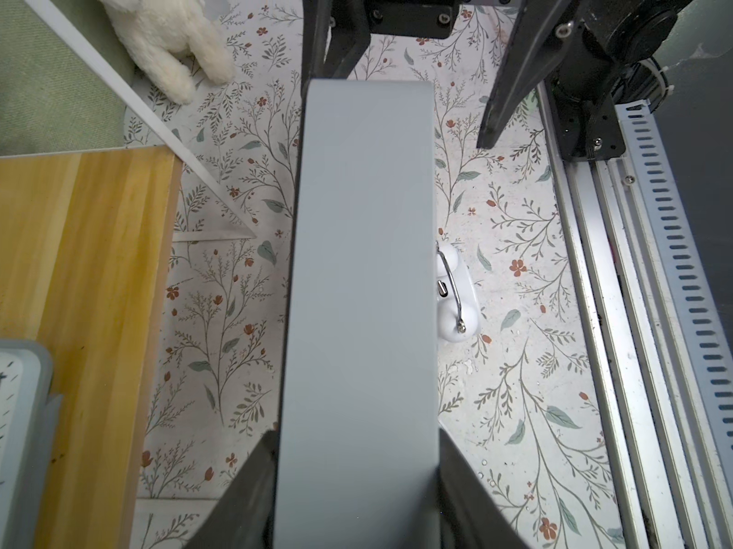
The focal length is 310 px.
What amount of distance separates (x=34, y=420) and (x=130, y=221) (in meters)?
0.12

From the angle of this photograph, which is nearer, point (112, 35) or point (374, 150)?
point (374, 150)

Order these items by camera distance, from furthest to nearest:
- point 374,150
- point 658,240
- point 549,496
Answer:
point 658,240
point 549,496
point 374,150

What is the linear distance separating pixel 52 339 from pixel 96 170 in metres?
0.12

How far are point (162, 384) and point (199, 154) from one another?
0.28m

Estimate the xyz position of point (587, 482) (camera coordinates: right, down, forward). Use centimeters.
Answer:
(21.2, 18.7, 30.0)

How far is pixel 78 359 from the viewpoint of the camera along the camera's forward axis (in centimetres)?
19.0

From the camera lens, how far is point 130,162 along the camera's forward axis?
223 mm

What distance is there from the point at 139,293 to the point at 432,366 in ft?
0.67

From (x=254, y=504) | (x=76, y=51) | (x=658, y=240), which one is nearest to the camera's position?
(x=254, y=504)

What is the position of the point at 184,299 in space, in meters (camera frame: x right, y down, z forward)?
(-0.220, 0.028, 0.367)

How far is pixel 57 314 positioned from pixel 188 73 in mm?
388

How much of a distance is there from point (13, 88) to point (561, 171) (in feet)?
2.02

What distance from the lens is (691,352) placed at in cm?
32.1

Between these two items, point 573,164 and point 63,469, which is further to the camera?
point 573,164

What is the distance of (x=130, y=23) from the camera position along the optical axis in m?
0.36

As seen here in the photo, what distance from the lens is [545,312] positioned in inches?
13.38

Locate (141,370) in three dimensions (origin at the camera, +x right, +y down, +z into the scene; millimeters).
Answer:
(-138, 55, 187)

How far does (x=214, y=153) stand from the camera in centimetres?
41.5

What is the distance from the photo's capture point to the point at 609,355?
329 millimetres

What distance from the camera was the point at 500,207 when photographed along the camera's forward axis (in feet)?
1.23

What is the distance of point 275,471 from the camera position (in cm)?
7.3
